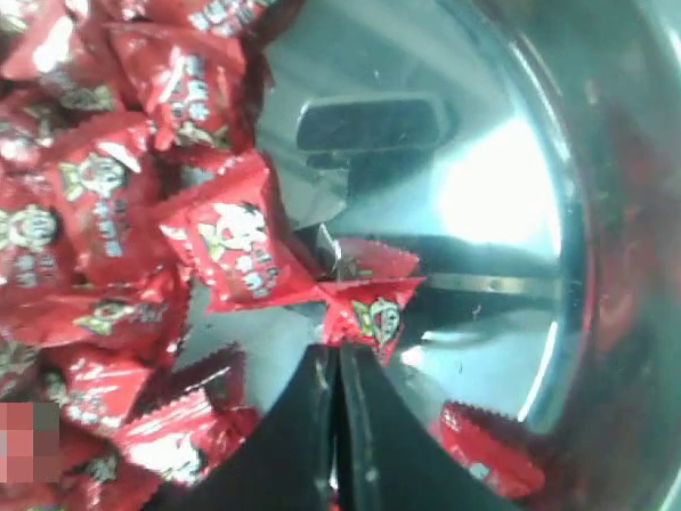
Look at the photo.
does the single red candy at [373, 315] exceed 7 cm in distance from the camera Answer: yes
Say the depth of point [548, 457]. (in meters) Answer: 0.149 m
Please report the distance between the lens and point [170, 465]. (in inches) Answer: 5.7 in
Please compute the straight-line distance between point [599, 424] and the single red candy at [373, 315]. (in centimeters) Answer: 6.4 cm
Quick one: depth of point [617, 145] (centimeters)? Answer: 12.2 cm
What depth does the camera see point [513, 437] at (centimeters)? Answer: 15.2 cm
